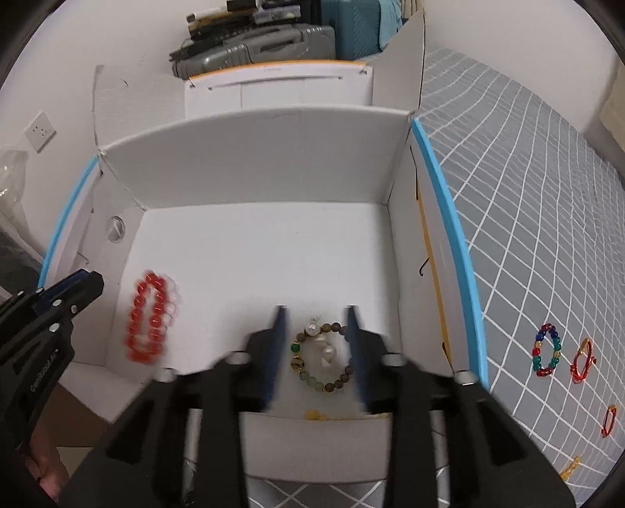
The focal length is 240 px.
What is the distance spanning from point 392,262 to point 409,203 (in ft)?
0.228

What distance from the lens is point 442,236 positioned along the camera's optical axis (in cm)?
12.7

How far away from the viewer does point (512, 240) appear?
0.259 m

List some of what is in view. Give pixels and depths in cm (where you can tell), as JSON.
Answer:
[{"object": "rainbow bracelet", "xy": [546, 349]}, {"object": "mixed bracelet", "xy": [322, 358]}, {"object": "white box", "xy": [273, 164], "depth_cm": 22.2}]

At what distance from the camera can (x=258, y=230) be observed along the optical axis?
10.11 inches

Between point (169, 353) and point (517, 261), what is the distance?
0.428m

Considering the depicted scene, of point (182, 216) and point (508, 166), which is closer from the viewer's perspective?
point (182, 216)

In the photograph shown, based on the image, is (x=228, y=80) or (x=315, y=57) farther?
(x=315, y=57)

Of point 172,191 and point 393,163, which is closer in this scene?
point 393,163

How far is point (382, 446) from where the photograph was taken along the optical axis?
155 mm

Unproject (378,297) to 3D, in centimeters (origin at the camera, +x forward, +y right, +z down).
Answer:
(22.0, 5.5, 4.0)

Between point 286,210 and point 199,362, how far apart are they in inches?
7.35

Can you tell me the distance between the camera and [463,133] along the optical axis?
391 mm

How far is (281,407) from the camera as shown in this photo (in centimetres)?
17.7

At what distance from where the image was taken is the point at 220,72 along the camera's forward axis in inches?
12.53

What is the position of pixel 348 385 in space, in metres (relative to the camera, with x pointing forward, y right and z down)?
(0.183, 0.025, 0.112)

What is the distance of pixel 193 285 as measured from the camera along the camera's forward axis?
22.8 cm

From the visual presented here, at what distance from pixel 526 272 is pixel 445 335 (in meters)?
0.234
